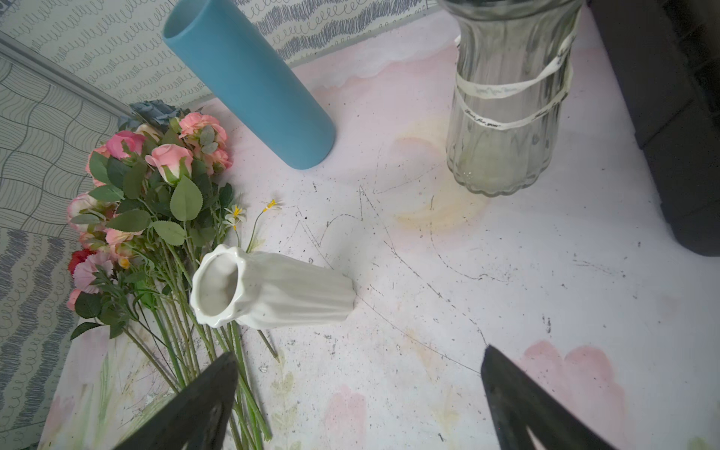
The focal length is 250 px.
| left or right from the gripper to the blue vase at <211, 35> | Left |
| the blue vase at <211, 35> forward separation from the fingertips along the approach axis | 0.213 m |
